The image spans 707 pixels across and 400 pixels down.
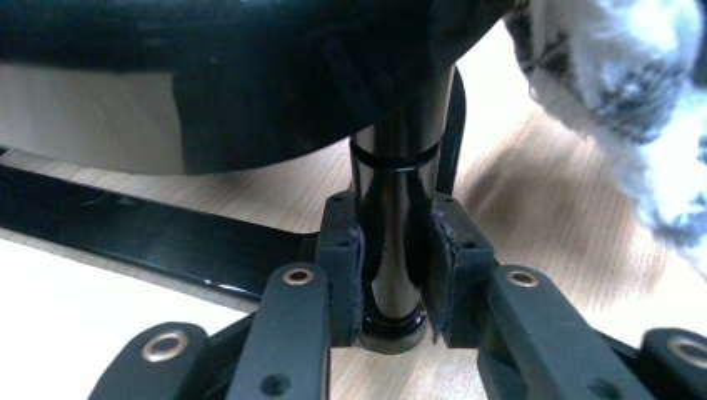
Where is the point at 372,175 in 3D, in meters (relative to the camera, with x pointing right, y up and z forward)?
(0.004, 0.005, 0.072)

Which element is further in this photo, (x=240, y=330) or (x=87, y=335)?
(x=87, y=335)

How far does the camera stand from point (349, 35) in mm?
44

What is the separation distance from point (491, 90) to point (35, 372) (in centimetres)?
22.6

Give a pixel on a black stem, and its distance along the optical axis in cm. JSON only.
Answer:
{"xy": [392, 209], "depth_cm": 7.6}

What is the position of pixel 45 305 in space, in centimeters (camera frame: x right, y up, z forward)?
(-11.2, -3.9, 13.1)

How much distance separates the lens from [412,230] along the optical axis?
8.0cm

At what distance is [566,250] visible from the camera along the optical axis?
0.428 ft

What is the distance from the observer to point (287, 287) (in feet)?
0.22

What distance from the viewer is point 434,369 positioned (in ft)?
0.35

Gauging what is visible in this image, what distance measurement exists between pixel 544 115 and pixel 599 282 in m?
0.09

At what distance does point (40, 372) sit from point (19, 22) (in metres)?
0.12

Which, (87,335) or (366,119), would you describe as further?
(87,335)

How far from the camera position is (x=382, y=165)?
0.07 meters

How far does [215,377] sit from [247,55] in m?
0.05

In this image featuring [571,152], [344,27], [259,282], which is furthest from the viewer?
[571,152]

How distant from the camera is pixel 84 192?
14.3cm

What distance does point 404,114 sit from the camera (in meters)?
0.06
